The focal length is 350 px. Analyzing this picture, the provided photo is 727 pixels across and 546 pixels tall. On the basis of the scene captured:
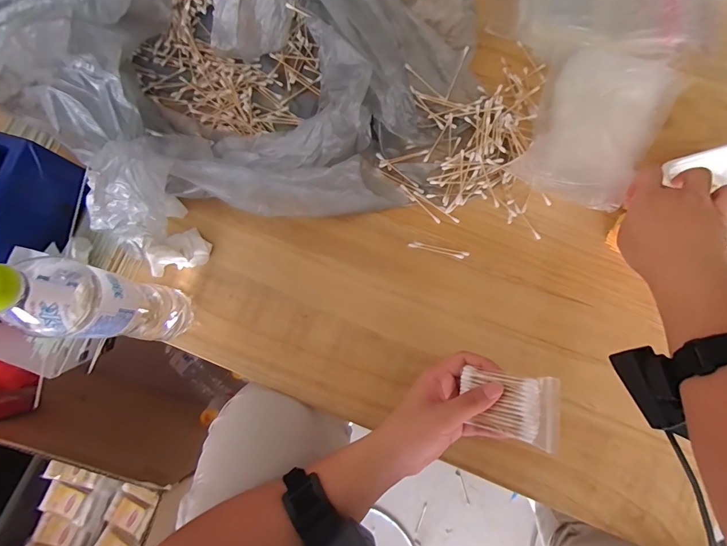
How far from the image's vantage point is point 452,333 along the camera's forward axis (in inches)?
17.49

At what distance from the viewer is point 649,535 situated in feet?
1.268

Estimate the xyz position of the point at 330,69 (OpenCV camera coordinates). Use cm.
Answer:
(-3.7, -22.7, 39.5)

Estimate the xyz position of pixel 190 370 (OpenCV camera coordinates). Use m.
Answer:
(-0.440, 0.248, 0.892)

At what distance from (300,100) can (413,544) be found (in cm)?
98.5

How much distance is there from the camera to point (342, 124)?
1.283 feet

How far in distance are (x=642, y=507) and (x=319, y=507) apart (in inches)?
14.77

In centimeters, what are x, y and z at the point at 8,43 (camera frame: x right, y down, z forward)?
(-42.4, -27.4, 42.0)

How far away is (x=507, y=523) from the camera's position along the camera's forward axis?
0.863 meters

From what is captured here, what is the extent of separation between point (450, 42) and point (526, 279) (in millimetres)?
325

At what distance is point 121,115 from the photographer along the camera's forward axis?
1.359 feet

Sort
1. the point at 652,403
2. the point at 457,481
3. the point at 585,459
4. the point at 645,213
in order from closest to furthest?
the point at 652,403
the point at 645,213
the point at 585,459
the point at 457,481

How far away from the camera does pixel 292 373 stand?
0.436m

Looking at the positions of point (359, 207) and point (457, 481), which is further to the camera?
point (457, 481)

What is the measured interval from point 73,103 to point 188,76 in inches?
5.86

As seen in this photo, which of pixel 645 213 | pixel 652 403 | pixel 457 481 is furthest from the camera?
pixel 457 481

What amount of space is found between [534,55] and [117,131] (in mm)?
551

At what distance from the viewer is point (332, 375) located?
43.5 cm

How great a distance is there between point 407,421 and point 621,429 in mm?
268

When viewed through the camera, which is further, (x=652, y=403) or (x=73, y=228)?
(x=73, y=228)

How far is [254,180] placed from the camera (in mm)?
410

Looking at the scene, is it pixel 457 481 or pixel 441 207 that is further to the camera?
pixel 457 481

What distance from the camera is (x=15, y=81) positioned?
435 mm
